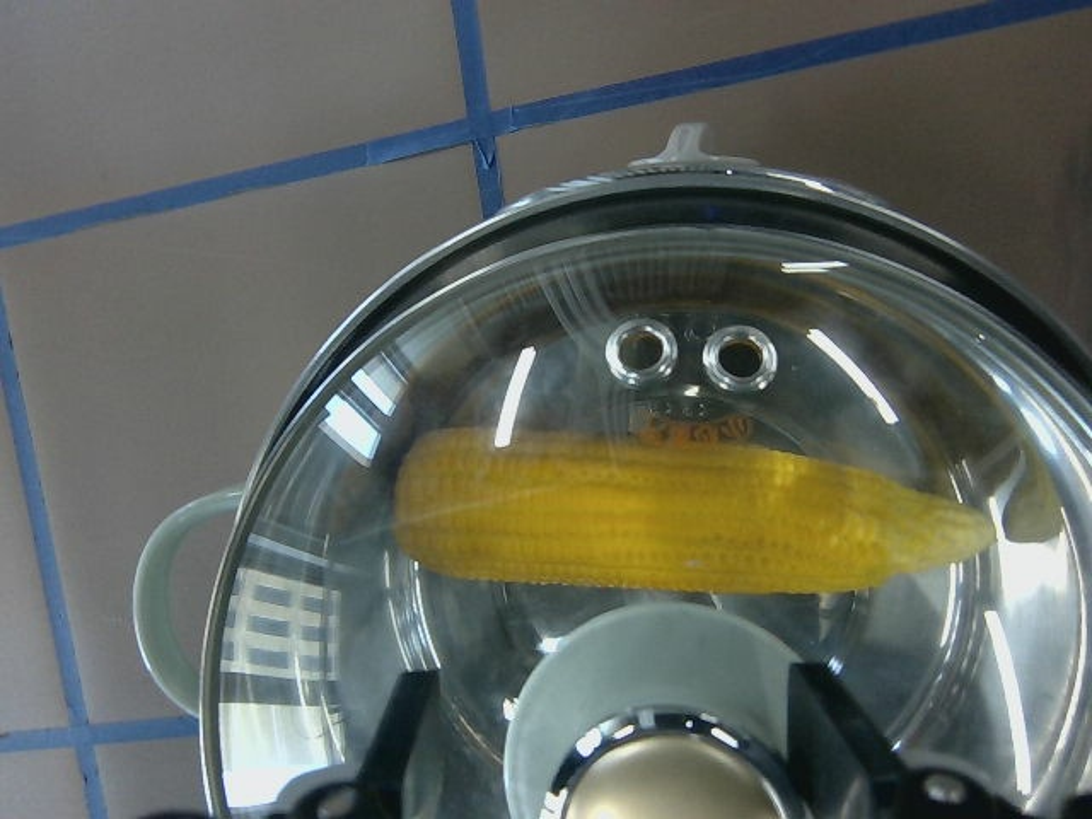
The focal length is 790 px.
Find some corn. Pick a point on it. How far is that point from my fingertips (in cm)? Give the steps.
Where the fingertips would meet: pixel (609, 701), depth ≈ 16.0 cm
Corn: pixel (685, 512), depth ≈ 22.7 cm
Forward = object depth − fingertip depth = 22.7 − 16.0 = 6.7 cm
Right of the fingertips ≈ 2.6 cm
Down from the fingertips ≈ -2.9 cm
Straight-line distance = √(forward² + right² + down²) = √(6.7² + 2.6² + (-2.9)²) = 7.7 cm
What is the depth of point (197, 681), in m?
0.233
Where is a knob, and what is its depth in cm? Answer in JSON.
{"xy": [666, 784], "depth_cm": 13.6}
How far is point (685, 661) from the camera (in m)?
0.154
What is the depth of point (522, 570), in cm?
24.1
